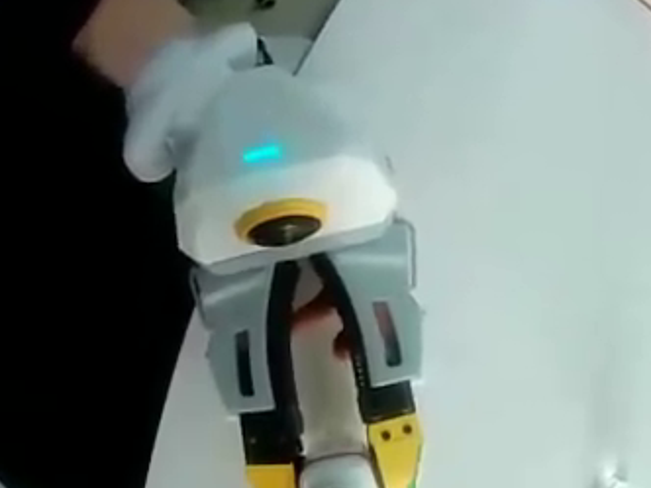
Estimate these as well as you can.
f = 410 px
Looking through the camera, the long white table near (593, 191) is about 248 millimetres away.
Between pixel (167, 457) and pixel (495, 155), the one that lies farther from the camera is pixel (495, 155).
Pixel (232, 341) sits 160 millimetres from the camera.
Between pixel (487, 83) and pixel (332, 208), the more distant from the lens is pixel (487, 83).
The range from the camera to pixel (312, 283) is 205 millimetres.
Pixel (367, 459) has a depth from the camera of 139 millimetres.
